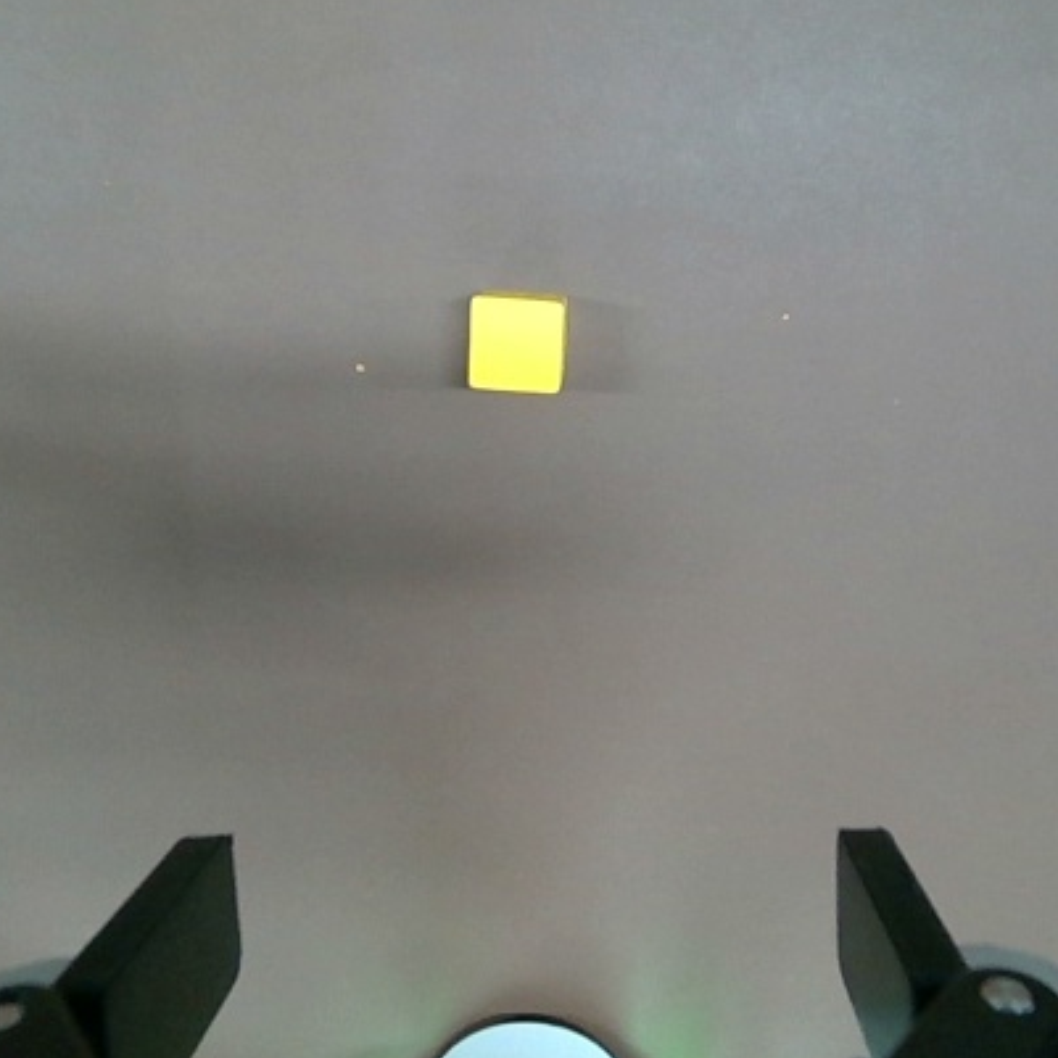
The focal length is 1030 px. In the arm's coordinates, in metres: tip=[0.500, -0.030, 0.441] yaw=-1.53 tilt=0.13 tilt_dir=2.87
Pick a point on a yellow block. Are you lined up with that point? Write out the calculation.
Yellow block: at (521, 331)
Where the gripper would land: (607, 403)
Offset right in the image: about -0.044 m
Offset up in the image: about 0.047 m
Image right, in the arm's axes = (cos(yaw), sin(yaw)) = (cos(-1.53), sin(-1.53)) = (0.041, -0.999)
Image up, in the arm's axes = (-sin(yaw), cos(yaw)) = (0.999, 0.041)
Move = offset right * image right + offset up * image up = -0.044 * (0.041, -0.999) + 0.047 * (0.999, 0.041) = (0.045, 0.046) m
New position = tip + move = (0.500, -0.030) + (0.045, 0.046) = (0.545, 0.016) m
Length of the move = sqrt(0.045^2 + 0.046^2) = 0.064 m
Lined up (within 0.02 m)? 0.064 >= 0.02, so no
